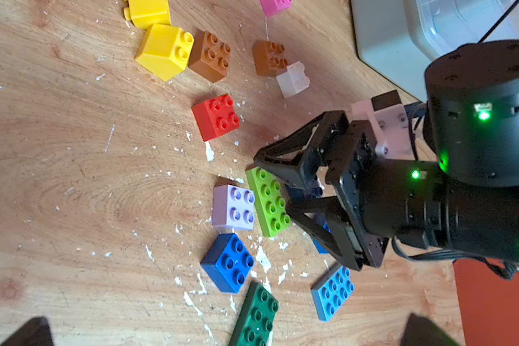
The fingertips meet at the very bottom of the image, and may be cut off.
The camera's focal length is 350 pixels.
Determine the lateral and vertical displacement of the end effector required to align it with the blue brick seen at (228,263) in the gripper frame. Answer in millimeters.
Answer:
Right by 3 mm, down by 127 mm.
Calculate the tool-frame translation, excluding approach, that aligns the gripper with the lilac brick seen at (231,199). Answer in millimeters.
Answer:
Right by 7 mm, down by 98 mm.
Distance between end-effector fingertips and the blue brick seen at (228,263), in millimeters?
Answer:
About 194 mm.
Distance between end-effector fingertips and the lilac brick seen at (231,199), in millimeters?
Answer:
About 211 mm.
